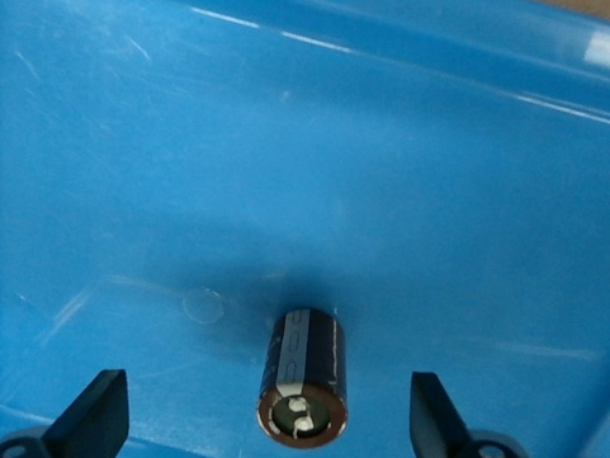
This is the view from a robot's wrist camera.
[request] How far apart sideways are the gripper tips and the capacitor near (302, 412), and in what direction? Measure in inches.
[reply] 0.4 in to the right
